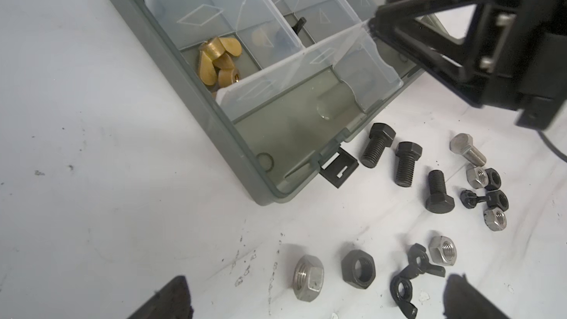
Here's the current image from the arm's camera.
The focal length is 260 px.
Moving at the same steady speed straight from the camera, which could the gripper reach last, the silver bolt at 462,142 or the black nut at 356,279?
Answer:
the silver bolt
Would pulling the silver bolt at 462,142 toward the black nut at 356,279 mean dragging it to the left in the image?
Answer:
yes
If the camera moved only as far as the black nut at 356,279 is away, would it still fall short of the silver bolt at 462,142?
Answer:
yes
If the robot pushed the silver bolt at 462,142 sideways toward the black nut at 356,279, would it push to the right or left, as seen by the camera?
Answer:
left
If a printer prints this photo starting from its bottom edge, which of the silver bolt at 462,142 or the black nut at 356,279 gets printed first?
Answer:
the black nut
